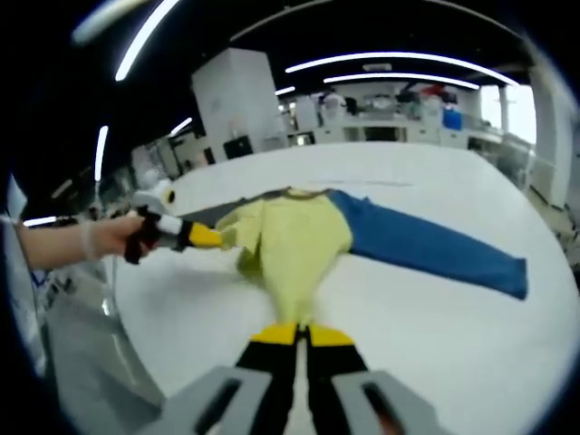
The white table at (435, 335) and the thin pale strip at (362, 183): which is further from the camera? the thin pale strip
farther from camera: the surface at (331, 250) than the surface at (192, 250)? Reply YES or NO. NO
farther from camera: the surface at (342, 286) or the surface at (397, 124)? the surface at (397, 124)
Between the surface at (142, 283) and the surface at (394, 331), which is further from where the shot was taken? the surface at (142, 283)
